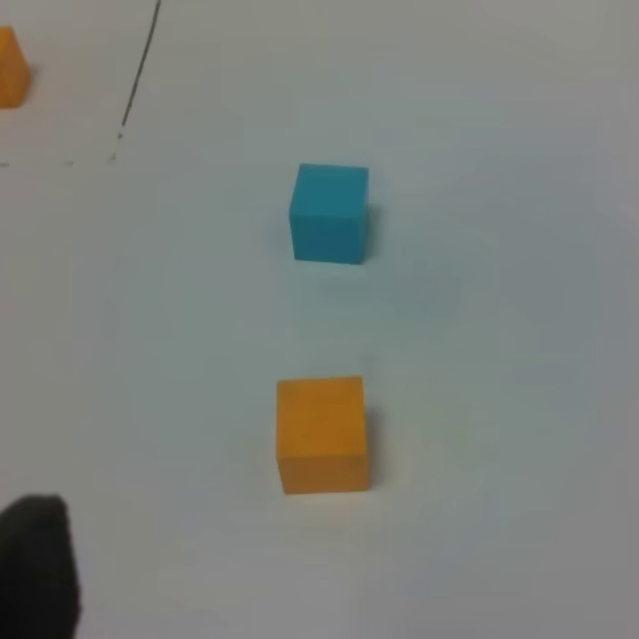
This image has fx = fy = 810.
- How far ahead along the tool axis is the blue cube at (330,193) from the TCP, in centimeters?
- 34.8 cm
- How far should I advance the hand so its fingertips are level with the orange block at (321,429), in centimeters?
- 21.7 cm
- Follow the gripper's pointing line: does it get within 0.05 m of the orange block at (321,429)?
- no
